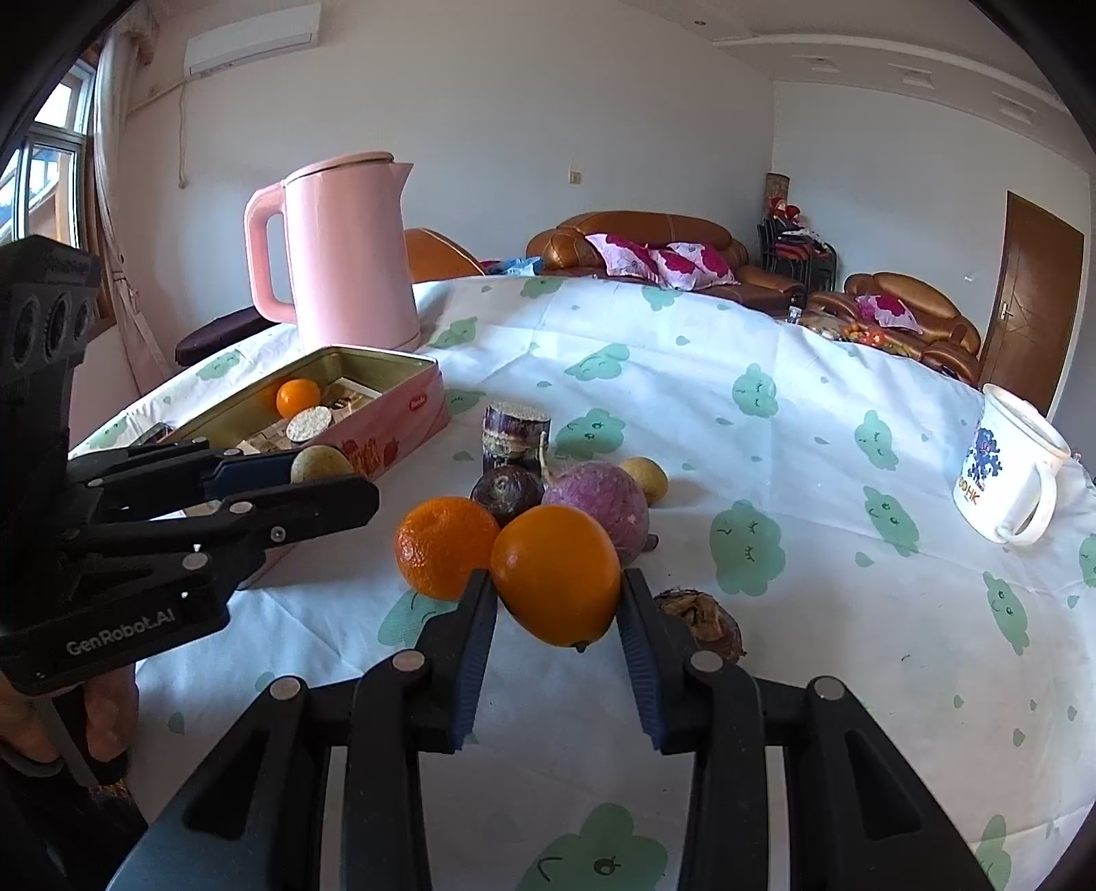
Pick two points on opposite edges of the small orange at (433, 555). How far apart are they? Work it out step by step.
Real span ≈ 4.5 cm
Opposite edges: (408, 584), (479, 504)
Apparent span = √((479 - 408)² + (584 - 504)²) = 107 px
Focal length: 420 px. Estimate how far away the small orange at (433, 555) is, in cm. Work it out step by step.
Distance from the camera = focal length × real span / apparent span = 420 × 4.5 / 107 = 17.7 cm
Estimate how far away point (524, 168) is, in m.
2.21
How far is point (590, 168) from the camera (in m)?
2.41
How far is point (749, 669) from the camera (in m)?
0.14
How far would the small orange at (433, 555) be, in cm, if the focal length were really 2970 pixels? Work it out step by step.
Distance from the camera = focal length × real span / apparent span = 2970 × 4.5 / 107 = 124.9 cm
